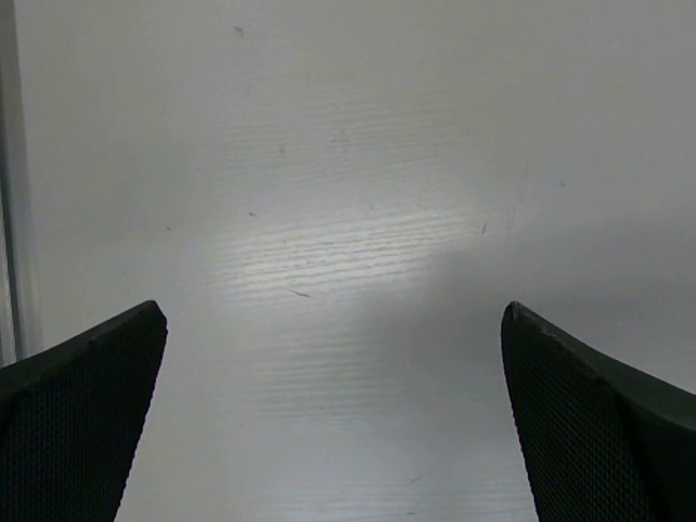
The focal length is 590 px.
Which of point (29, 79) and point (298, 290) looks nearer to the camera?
point (298, 290)

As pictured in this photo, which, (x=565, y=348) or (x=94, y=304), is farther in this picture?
(x=94, y=304)

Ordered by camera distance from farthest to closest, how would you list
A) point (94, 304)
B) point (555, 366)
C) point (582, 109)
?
point (94, 304) → point (582, 109) → point (555, 366)

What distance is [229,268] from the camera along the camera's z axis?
36.2 centimetres

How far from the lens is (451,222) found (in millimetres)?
341

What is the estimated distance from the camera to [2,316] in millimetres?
393

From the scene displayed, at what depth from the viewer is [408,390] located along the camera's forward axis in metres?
0.34

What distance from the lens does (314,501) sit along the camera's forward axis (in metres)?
0.35

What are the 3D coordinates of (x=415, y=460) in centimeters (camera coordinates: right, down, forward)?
(4.0, 11.6, 34.4)

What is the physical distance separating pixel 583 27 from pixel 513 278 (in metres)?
0.15

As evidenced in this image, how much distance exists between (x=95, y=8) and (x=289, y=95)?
146 mm

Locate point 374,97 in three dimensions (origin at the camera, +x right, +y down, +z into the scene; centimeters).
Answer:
(1.6, -9.8, 34.9)

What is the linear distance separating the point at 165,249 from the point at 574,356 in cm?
30.8

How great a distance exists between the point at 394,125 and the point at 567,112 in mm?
99

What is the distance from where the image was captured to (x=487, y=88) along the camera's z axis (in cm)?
33.9

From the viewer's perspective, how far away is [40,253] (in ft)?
1.25

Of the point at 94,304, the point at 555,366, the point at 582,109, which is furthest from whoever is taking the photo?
the point at 94,304

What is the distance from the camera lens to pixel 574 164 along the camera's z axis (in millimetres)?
331

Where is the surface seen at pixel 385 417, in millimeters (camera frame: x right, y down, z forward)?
(22, 92, 346)

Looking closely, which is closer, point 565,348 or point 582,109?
point 565,348

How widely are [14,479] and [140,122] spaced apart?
323mm

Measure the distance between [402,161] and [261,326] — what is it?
0.13 meters

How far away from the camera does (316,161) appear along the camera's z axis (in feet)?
1.16
